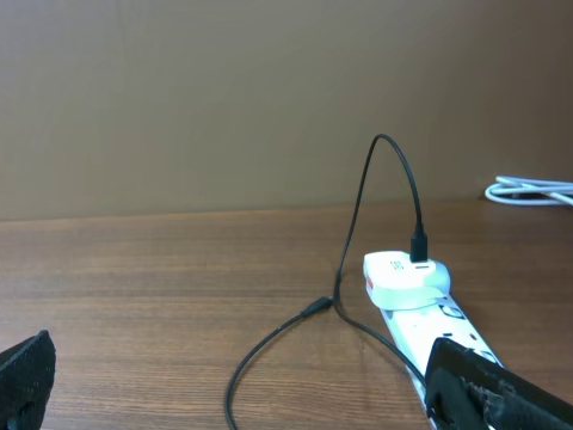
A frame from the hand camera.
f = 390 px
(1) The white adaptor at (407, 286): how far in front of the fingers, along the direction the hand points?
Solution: 8.1 inches
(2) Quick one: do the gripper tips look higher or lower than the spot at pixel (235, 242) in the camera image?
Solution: lower
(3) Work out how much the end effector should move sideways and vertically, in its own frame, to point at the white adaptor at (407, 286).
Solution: 5.6 inches right / 4.8 inches down
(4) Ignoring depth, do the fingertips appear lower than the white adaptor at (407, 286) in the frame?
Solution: yes
